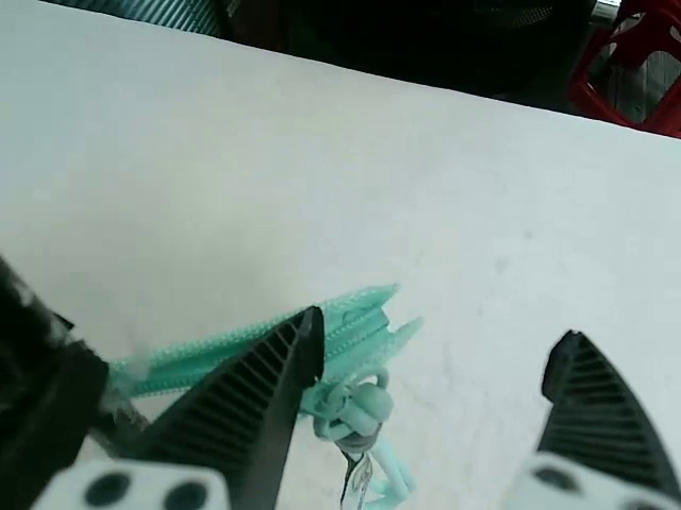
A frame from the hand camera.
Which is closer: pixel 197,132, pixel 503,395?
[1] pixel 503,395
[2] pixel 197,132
[1]
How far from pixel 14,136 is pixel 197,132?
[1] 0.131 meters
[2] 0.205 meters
[1]
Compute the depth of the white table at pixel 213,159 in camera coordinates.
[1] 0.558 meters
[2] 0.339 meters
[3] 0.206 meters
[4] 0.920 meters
[2]
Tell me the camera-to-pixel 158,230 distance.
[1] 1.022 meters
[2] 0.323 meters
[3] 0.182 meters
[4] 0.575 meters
[2]
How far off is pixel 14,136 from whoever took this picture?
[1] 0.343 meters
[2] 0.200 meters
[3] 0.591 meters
[1]
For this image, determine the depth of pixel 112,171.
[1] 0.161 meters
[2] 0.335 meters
[2]
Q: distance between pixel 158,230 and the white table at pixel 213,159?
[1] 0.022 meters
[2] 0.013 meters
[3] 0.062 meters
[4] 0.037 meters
[3]
